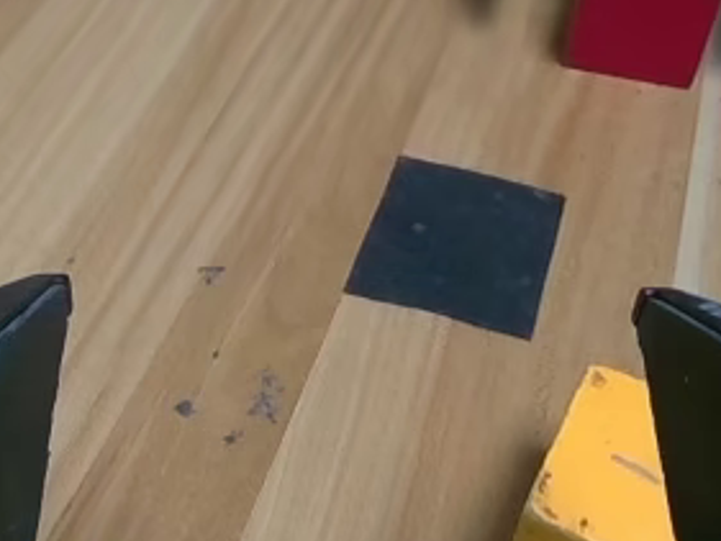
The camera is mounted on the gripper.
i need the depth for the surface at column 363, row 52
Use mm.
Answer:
333mm
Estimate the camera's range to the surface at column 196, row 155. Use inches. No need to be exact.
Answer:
12in
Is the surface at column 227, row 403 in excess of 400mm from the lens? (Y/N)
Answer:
N
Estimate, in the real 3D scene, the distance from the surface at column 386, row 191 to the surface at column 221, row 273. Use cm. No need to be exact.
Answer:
5cm
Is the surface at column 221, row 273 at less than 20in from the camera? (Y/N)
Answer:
Y
